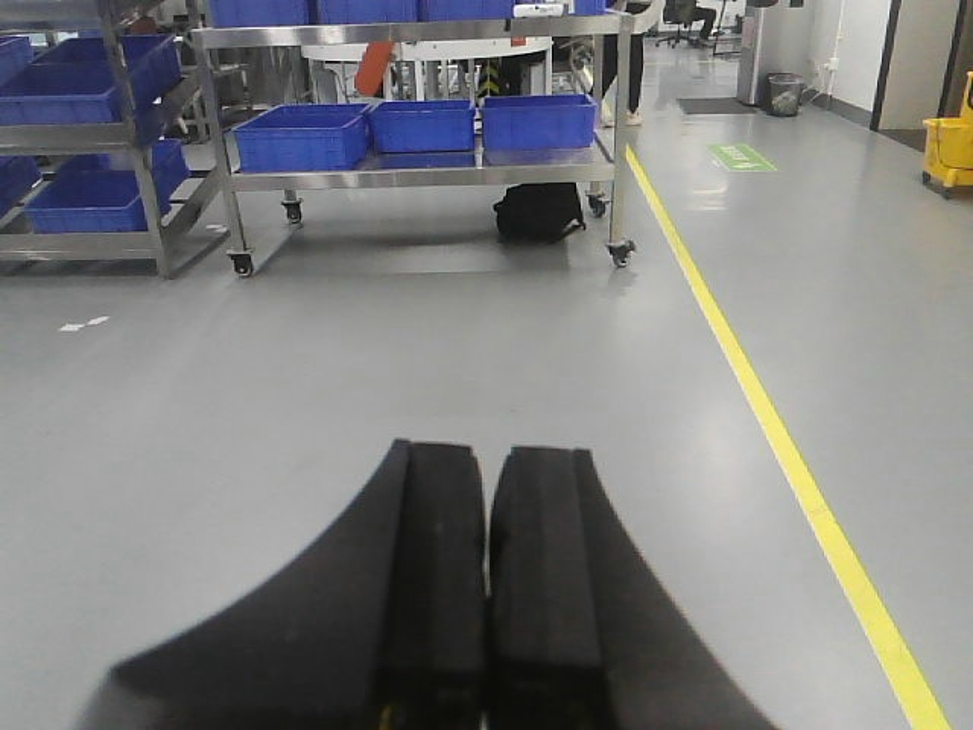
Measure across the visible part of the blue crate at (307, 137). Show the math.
Real span ≈ 49.9 cm
Edge pixels: (236, 139), (368, 136)
Apparent span = sqrt((368 - 236)^2 + (139 - 136)^2) = 132 px
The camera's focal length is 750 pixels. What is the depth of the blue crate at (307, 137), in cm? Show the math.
Distance from the camera = focal length * real span / apparent span = 750 * 49.9 / 132 = 283.5 cm
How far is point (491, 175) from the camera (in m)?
2.681
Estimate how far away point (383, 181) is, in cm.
269.8
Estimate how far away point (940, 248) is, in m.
2.887
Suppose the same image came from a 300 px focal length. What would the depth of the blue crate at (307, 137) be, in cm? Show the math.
Distance from the camera = focal length * real span / apparent span = 300 * 49.9 / 132 = 113.4 cm
